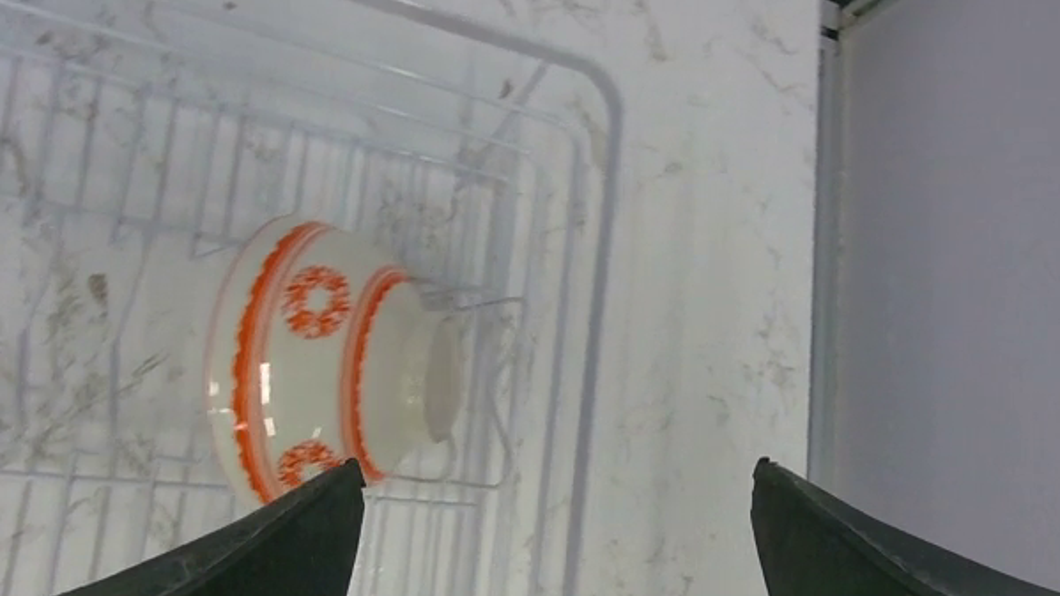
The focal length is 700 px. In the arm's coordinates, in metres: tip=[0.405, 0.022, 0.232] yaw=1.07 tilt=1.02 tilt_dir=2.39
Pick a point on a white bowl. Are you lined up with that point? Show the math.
White bowl: at (331, 368)
Spot straight below the gripper: (391, 466)
Offset right in the image ≈ -0.040 m
Offset up in the image ≈ 0.033 m
Image right, in the arm's axes = (cos(yaw), sin(yaw)) = (cos(1.07), sin(1.07)) = (0.480, 0.877)
Image up, in the arm's axes = (-sin(yaw), cos(yaw)) = (-0.877, 0.480)
Move = offset right * image right + offset up * image up = -0.040 * (0.480, 0.877) + 0.033 * (-0.877, 0.480) = (-0.048, -0.019) m
Target = tip + move = (0.405, 0.022) + (-0.048, -0.019) = (0.357, 0.003) m
Distance to move = sqrt((-0.048)^2 + (-0.019)^2) = 0.052 m
Lined up (within 0.02 m)? 0.052 >= 0.02, so no
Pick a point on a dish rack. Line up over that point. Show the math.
Dish rack: at (190, 99)
Spot straight below the gripper: (391, 466)
Offset right in the image ≈ -0.099 m
Offset up in the image ≈ 0.173 m
Image right, in the arm's axes = (cos(yaw), sin(yaw)) = (cos(1.07), sin(1.07)) = (0.480, 0.877)
Image up, in the arm's axes = (-sin(yaw), cos(yaw)) = (-0.877, 0.480)
Move = offset right * image right + offset up * image up = -0.099 * (0.480, 0.877) + 0.173 * (-0.877, 0.480) = (-0.199, -0.004) m
Target = tip + move = (0.405, 0.022) + (-0.199, -0.004) = (0.206, 0.018) m
Distance to move = sqrt((-0.199)^2 + (-0.004)^2) = 0.199 m
Lined up before the move (within 0.02 m)? 0.199 >= 0.02, so no
